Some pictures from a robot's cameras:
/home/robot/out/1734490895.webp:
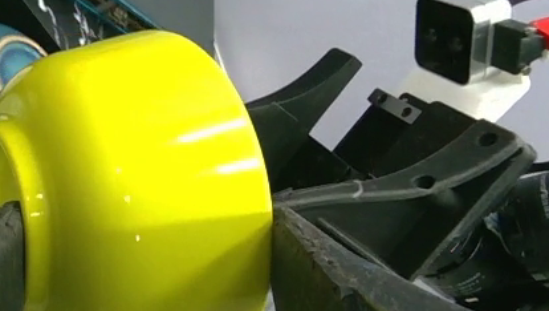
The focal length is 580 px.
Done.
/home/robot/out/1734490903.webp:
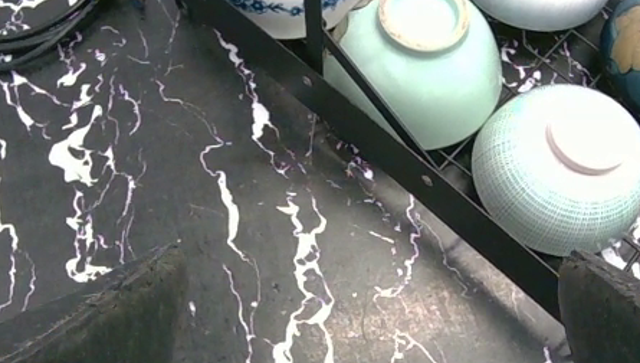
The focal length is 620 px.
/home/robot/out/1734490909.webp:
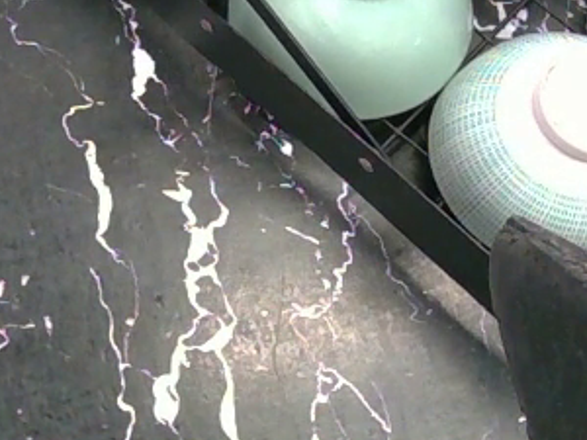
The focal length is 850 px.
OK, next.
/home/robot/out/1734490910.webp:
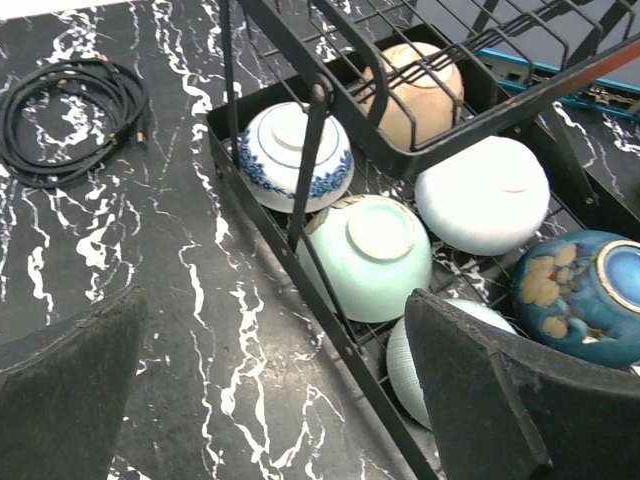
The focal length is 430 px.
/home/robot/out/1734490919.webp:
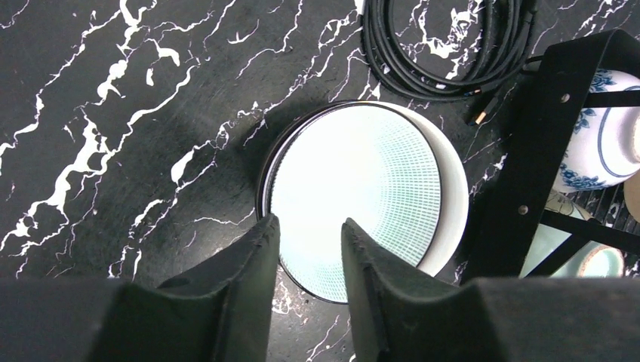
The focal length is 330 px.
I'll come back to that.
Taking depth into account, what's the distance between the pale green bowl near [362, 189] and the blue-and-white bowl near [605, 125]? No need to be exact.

9 inches

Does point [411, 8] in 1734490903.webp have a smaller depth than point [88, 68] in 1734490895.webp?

Nope

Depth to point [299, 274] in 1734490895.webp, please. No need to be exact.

5 inches

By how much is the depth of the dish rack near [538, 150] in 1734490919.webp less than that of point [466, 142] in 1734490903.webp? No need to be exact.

5 inches

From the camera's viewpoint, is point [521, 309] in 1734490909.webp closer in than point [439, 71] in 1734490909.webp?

Yep

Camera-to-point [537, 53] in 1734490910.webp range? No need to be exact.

20 inches

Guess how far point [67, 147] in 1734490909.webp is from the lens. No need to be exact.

16 inches

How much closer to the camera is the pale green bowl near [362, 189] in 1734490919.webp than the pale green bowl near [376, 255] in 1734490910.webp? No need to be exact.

6 inches

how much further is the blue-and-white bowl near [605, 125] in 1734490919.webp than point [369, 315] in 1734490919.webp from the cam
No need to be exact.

7 inches

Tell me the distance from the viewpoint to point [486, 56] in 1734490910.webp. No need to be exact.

21 inches

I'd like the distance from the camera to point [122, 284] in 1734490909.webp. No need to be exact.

16 inches

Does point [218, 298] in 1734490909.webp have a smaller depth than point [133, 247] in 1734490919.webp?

Nope

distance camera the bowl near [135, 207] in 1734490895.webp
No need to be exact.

5 inches

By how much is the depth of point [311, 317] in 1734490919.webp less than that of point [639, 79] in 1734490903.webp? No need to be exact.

4 inches

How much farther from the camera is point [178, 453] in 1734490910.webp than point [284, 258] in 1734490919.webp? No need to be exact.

6 inches

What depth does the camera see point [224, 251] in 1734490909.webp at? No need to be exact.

16 inches

